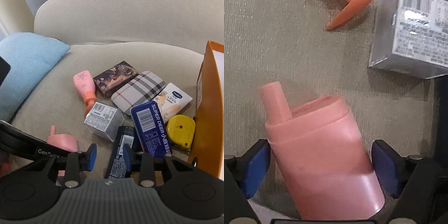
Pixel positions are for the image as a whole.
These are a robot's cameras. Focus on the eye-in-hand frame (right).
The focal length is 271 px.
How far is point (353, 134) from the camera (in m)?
0.131
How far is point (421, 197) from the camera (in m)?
0.072
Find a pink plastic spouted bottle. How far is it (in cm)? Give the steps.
Position in the image: (319, 147)
Edges: (278, 165), (361, 135)
Span in pixels = √((361 - 278)² + (165 - 135)²) = 88 px
Actual span ≈ 4.5 cm
Depth = focal length × actual span / span in pixels = 271 × 4.5 / 88 = 13.9 cm
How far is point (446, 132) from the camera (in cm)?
18.2
